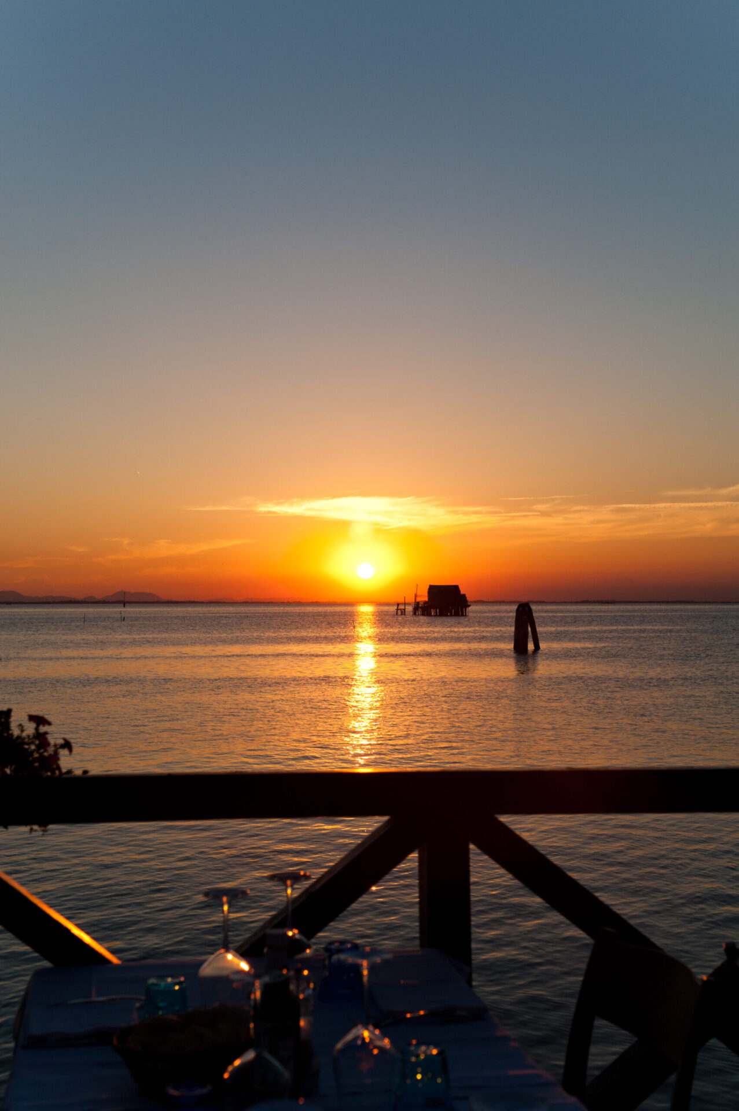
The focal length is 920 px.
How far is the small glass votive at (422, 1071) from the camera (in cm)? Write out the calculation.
Endpoints: (414, 1041), (414, 1110)
Physical span ≈ 11.9 cm
Apparent span = 1110 − 1041 = 69 px
Depth = focal length × physical span ÷ apparent span = 920 × 11.9 ÷ 69 = 158.7 cm
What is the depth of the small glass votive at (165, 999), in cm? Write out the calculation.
Endpoints: (144, 997), (187, 997)
Physical span ≈ 8.9 cm
Apparent span = 187 − 144 = 43 px
Depth = focal length × physical span ÷ apparent span = 920 × 8.9 ÷ 43 = 190.4 cm
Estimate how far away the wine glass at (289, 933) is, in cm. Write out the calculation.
Endpoints: (288, 870), (288, 958)
Physical span ≈ 21.8 cm
Apparent span = 958 − 870 = 88 px
Depth = focal length × physical span ÷ apparent span = 920 × 21.8 ÷ 88 = 227.9 cm
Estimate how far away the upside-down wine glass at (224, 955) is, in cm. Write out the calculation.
Endpoints: (224, 886), (225, 978)
Physical span ≈ 21.1 cm
Apparent span = √((225 − 224)² + (978 − 886)²) = 92 px
Depth = focal length × physical span ÷ apparent span = 920 × 21.1 ÷ 92 = 211.0 cm
